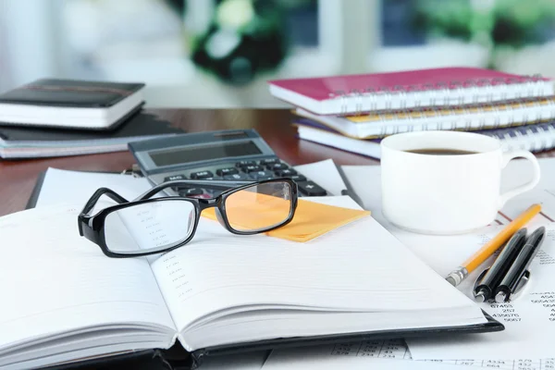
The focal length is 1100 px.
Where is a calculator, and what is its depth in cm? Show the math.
Position in the image: (215, 160)
Edge pixels: (131, 153), (327, 193)
Apparent size = sqrt((327 - 131)^2 + (193 - 153)^2) = 200 px
Real size ≈ 13.5 cm
Depth = focal length * real size / apparent size = 1100 * 13.5 / 200 = 74.2 cm
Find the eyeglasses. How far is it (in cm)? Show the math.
Position in the image: (185, 214)
Edge pixels: (80, 230), (296, 199)
Apparent size = sqrt((296 - 80)^2 + (230 - 199)^2) = 218 px
Real size ≈ 11.9 cm
Depth = focal length * real size / apparent size = 1100 * 11.9 / 218 = 60.0 cm
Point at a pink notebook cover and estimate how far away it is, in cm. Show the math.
Position in the image: (396, 81)
Edge pixels: (268, 81), (546, 79)
Apparent size = sqrt((546 - 268)^2 + (81 - 79)^2) = 278 px
Real size ≈ 21.5 cm
Depth = focal length * real size / apparent size = 1100 * 21.5 / 278 = 85.1 cm
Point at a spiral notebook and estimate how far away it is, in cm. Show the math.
Position in the image: (407, 90)
Edge pixels: (271, 92), (551, 84)
Apparent size = sqrt((551 - 271)^2 + (92 - 84)^2) = 280 px
Real size ≈ 20.7 cm
Depth = focal length * real size / apparent size = 1100 * 20.7 / 280 = 81.3 cm
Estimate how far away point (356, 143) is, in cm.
80.5
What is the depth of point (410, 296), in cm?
52.9
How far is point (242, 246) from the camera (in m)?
0.572
